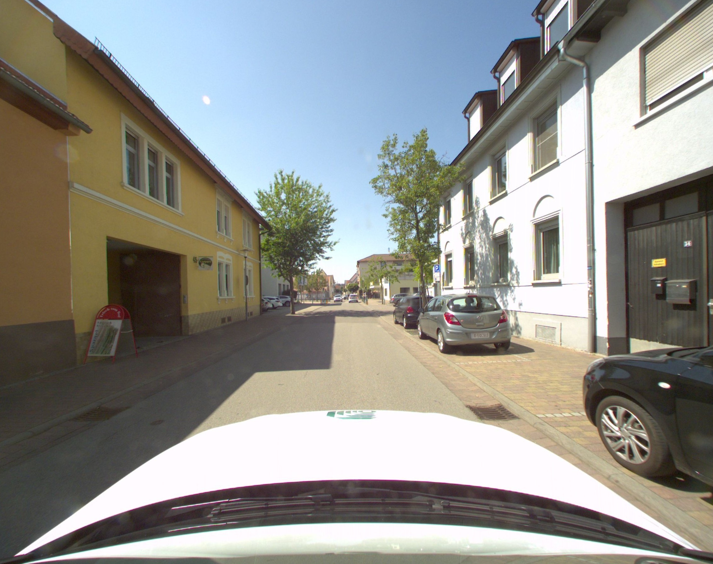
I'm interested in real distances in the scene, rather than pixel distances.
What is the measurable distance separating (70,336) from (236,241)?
12.8 meters

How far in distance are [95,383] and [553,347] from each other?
10788mm

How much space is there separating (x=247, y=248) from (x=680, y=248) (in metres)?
20.8

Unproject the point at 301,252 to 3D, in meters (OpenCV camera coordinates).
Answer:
(-4.49, -2.31, 24.48)

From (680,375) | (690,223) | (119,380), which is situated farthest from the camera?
(119,380)

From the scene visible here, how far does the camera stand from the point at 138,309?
1208 cm

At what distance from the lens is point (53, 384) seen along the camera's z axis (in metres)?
6.06

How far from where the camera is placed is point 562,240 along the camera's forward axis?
8.19 metres

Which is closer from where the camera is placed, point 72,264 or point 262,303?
point 72,264

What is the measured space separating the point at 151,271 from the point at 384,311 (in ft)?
55.9

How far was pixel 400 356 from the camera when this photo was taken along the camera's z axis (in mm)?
7793

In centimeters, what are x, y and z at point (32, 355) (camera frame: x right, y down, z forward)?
(-639, 143, 571)

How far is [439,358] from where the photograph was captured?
745 cm

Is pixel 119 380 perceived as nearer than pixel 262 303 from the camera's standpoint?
Yes

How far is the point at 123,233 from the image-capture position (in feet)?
28.4

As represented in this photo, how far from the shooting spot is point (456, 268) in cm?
1532

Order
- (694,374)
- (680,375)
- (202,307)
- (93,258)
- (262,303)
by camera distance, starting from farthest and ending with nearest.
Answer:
(262,303)
(202,307)
(93,258)
(680,375)
(694,374)

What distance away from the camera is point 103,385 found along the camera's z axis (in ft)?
20.2

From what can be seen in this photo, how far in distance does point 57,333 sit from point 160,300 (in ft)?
20.0

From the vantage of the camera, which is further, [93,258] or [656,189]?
[93,258]

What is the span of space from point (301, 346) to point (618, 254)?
8.68 meters

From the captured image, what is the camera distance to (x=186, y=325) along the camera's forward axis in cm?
1224

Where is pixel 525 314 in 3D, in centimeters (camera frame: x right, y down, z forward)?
(537, 105, 982)
